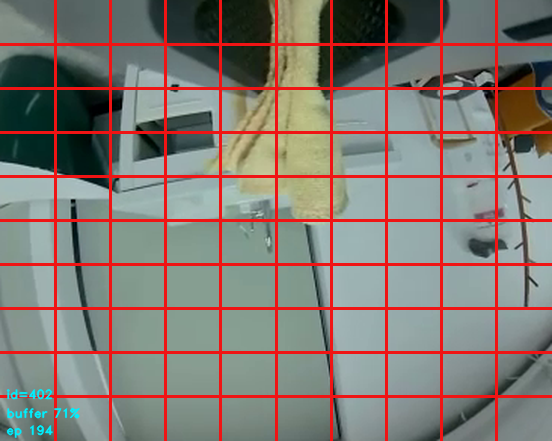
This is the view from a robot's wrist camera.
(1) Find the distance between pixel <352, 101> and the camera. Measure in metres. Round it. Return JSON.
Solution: {"result_m": 0.8}
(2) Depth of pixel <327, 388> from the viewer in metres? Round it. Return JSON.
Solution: {"result_m": 1.3}
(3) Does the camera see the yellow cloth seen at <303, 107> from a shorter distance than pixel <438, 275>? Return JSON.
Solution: {"result": true}
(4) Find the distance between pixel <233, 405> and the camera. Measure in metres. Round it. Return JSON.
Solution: {"result_m": 1.3}
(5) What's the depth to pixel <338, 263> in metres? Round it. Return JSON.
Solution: {"result_m": 1.2}
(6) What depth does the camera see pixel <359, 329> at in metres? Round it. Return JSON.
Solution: {"result_m": 1.2}
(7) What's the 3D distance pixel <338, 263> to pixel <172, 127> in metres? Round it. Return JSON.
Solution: {"result_m": 1.1}
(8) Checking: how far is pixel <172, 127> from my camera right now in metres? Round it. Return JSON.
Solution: {"result_m": 1.0}
